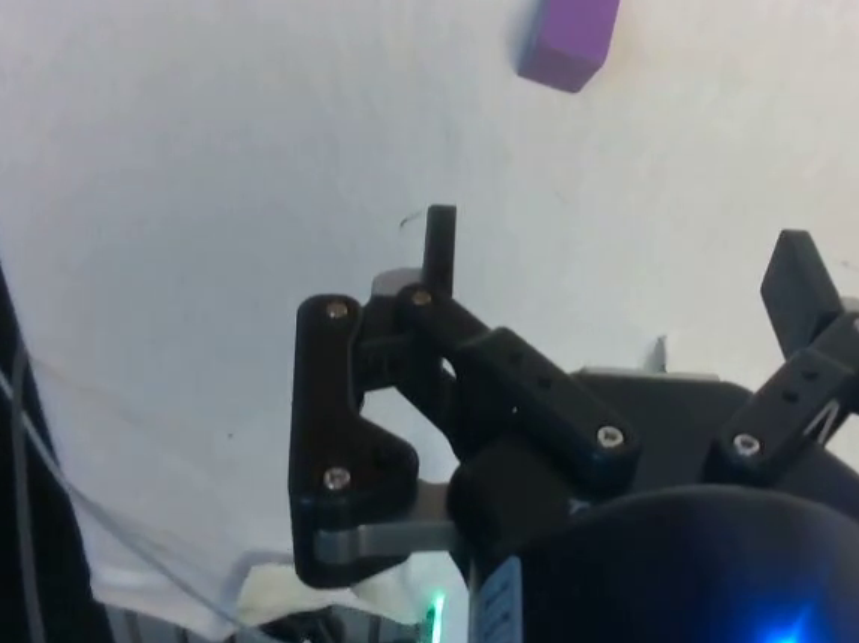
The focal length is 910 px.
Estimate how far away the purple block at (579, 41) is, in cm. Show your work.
True size ~ 3.0 cm
Opposite edges: (538, 28), (609, 51)
Size in the image = sqrt((609 - 538)**2 + (51 - 28)**2) = 75 px
Depth = focal length * true size / size in the image = 910 * 3.0 / 75 = 36.4 cm
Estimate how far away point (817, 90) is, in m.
0.41
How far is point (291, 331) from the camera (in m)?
0.53
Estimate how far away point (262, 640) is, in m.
0.74
